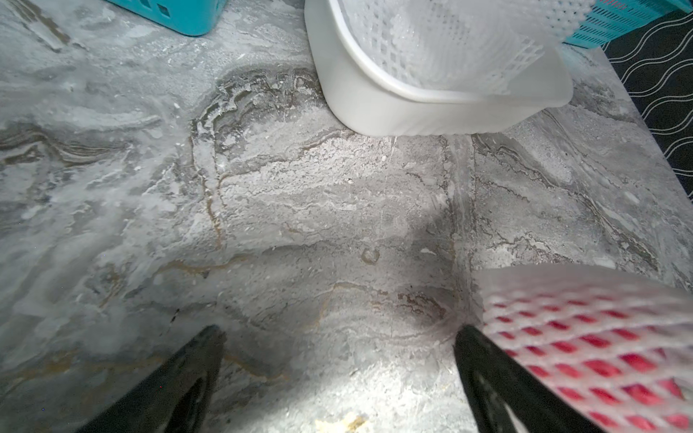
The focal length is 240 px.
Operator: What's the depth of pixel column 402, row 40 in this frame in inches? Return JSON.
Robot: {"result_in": 6.3}
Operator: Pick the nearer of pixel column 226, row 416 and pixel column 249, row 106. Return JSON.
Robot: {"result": "pixel column 226, row 416"}
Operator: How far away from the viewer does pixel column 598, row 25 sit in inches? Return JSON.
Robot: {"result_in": 15.2}
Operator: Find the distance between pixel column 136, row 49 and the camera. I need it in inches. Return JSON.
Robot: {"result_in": 6.1}
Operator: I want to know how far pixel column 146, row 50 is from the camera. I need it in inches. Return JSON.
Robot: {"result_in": 6.2}
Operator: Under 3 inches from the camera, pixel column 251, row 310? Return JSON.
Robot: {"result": false}
